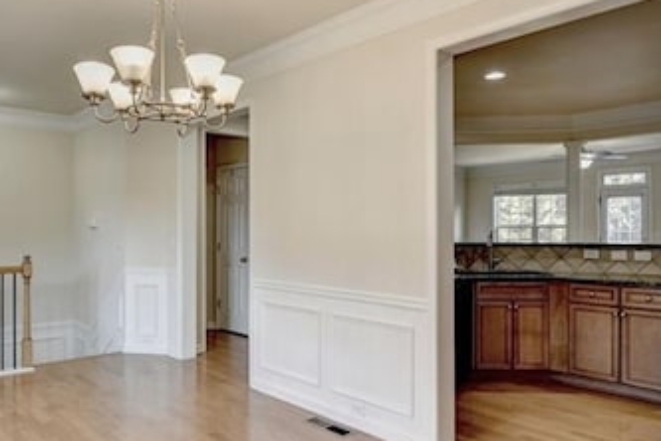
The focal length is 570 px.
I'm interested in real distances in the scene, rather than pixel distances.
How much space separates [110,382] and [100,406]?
0.68 meters

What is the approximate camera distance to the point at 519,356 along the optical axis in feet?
17.1

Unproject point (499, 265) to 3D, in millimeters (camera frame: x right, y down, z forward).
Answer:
(1761, 480, 6139)

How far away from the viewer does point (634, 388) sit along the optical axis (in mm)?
4665

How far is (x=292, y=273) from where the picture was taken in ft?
14.2

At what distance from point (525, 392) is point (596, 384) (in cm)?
63

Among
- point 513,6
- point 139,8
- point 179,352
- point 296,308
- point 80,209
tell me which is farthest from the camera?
point 80,209

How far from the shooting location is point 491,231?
6407mm

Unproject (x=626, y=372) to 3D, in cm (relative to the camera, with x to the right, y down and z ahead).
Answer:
(235, 122, 469)

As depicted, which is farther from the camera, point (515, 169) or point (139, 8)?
point (515, 169)

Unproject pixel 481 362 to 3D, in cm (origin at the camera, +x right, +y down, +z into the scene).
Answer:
(137, 130, 530)

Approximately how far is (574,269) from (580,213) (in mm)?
605

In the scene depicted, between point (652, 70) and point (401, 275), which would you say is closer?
point (401, 275)

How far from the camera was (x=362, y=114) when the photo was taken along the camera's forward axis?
12.4ft

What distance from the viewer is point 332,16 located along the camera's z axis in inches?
150

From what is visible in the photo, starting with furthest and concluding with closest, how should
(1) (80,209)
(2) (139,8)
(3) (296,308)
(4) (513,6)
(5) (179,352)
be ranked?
(1) (80,209) > (5) (179,352) > (3) (296,308) > (2) (139,8) > (4) (513,6)

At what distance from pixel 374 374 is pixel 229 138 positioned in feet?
15.4

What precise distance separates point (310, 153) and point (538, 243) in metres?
3.00

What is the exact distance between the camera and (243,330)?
7.17 metres

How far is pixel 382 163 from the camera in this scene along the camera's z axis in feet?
12.0

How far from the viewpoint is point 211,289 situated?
751 centimetres

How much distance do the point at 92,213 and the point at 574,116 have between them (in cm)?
549
